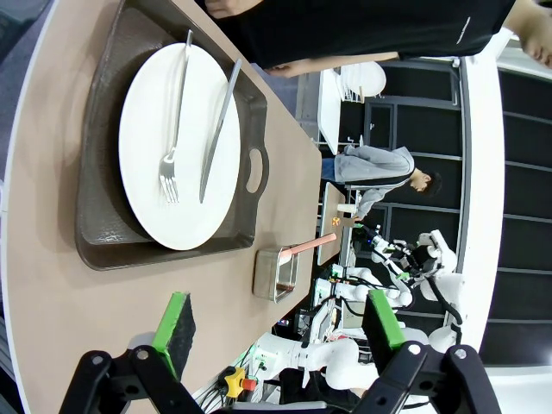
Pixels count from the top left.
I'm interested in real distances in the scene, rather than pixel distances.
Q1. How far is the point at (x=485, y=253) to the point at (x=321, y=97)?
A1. 3.56 meters

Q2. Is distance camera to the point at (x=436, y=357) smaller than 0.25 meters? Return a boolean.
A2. true

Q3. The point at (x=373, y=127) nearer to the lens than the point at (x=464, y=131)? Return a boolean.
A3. false

